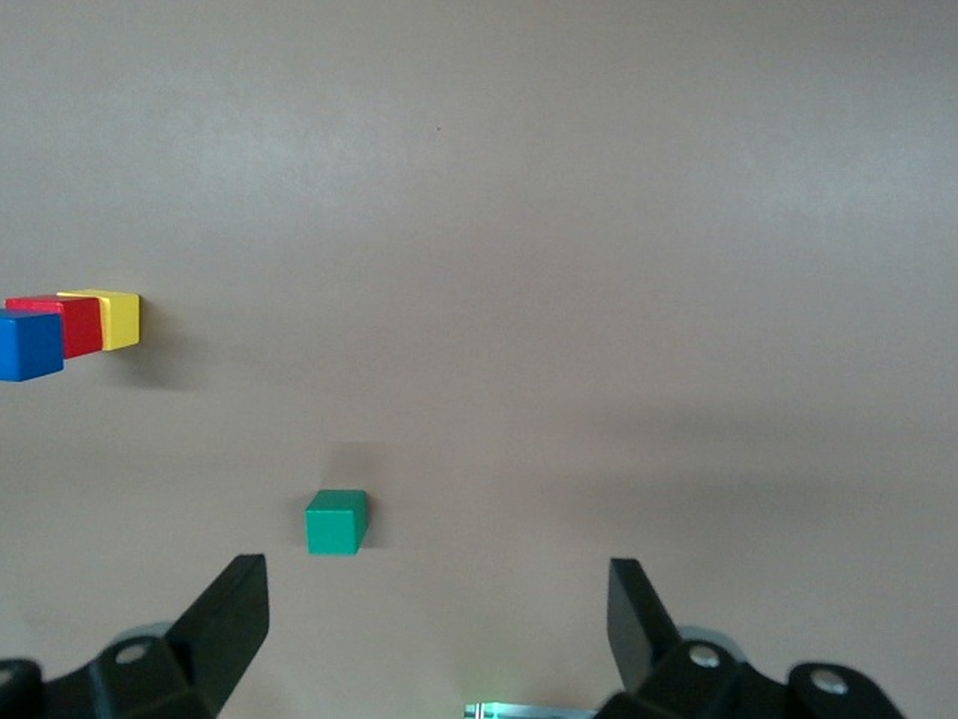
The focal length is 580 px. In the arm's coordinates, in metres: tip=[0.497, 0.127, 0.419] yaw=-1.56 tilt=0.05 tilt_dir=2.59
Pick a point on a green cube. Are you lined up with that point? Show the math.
Green cube: pixel (337, 510)
Spot straight below the gripper: (478, 354)
Offset right in the picture ≈ -0.140 m
Offset up in the picture ≈ -0.147 m
Picture right, in the arm's axes = (cos(yaw), sin(yaw)) = (cos(-1.56), sin(-1.56)) = (0.011, -1.000)
Picture up, in the arm's axes = (-sin(yaw), cos(yaw)) = (1.000, 0.011)
Move = offset right × picture right + offset up × picture up = -0.140 × (0.011, -1.000) + (-0.147) × (1.000, 0.011) = (-0.149, 0.138) m
New position = tip + move = (0.497, 0.127) + (-0.149, 0.138) = (0.348, 0.265) m
Distance to move = √((-0.149)² + 0.138²) = 0.203 m
Lined up (within 0.02 m)? 0.203 ≥ 0.02, so no
